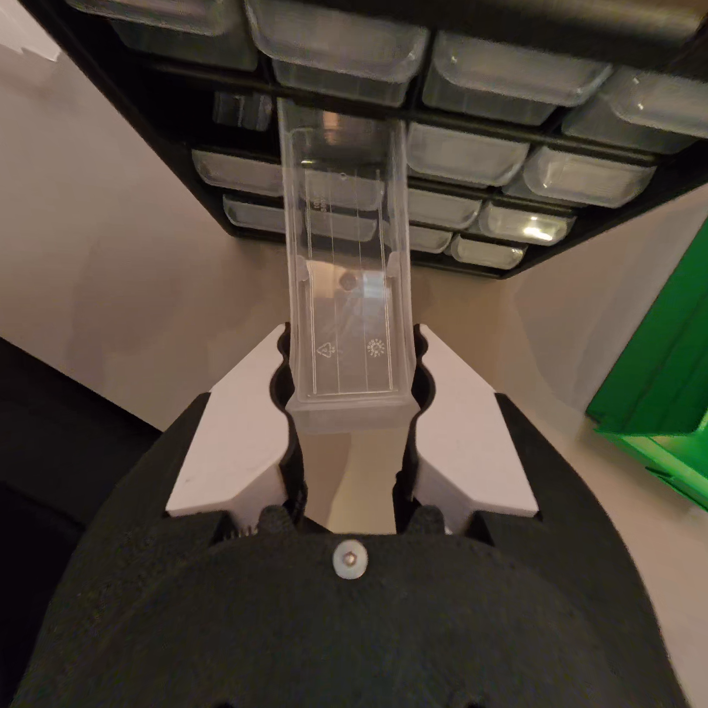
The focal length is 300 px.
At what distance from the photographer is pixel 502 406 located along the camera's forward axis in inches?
3.40

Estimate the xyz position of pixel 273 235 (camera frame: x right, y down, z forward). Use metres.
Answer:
(-0.071, -0.104, 0.260)

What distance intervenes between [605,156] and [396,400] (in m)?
0.144

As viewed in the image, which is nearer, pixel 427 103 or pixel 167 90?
pixel 427 103

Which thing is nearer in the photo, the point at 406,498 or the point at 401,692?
the point at 401,692

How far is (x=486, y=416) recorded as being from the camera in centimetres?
8.3

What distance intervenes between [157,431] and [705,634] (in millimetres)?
568

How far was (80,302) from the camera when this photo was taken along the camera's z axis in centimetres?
27.1

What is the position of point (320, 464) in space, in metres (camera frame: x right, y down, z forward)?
(-0.032, 0.104, 0.279)

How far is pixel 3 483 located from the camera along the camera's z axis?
0.262 metres

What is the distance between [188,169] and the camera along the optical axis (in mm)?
177

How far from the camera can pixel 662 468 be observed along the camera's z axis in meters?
0.246

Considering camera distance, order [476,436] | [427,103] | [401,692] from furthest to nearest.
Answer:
[427,103], [476,436], [401,692]

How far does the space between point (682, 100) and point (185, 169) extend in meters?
0.220

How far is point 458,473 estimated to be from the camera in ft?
0.222

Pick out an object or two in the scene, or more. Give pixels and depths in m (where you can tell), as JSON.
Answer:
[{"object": "clear plastic drawer", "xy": [346, 276]}, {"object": "green bin", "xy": [659, 383], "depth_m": 0.235}, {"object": "pale table", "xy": [115, 268], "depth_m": 0.273}, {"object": "black cabinet", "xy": [180, 126], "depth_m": 0.158}]

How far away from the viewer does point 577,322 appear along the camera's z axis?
29.4 centimetres

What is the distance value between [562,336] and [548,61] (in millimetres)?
260
